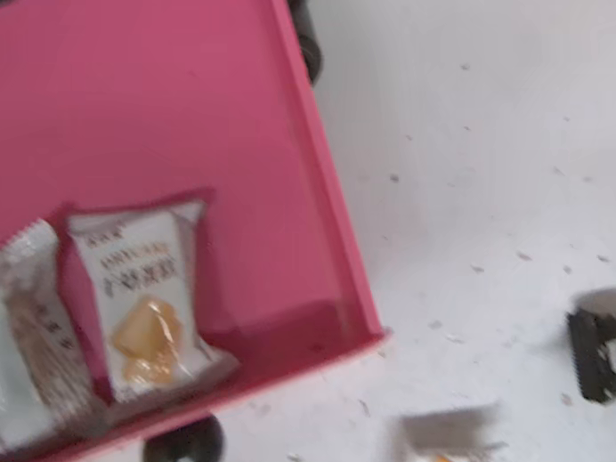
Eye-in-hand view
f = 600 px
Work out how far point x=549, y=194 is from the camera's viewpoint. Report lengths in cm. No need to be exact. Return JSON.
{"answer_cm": 31}

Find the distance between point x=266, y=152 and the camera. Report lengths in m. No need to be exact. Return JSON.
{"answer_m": 0.27}

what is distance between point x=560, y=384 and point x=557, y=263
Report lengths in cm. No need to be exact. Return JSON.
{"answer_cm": 6}

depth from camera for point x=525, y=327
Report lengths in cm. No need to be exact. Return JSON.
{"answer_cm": 29}

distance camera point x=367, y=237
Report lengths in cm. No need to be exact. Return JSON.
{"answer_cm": 31}

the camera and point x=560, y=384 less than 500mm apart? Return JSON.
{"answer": true}

